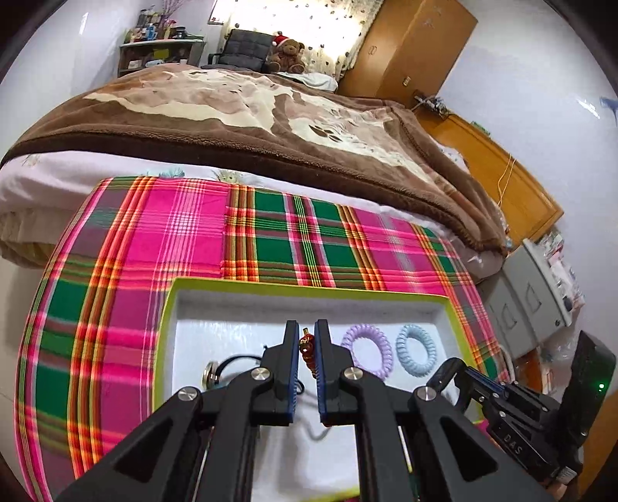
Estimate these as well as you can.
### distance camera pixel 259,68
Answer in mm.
~1520 millimeters

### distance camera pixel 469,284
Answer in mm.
~335 millimeters

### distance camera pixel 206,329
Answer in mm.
~161 millimeters

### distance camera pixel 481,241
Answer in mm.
~637 millimeters

